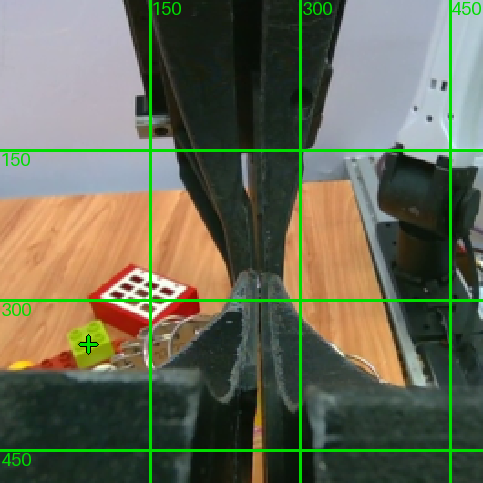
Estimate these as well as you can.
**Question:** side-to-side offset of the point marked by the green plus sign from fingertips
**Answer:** left: 15.5 cm

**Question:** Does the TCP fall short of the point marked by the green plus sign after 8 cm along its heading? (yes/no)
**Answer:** yes

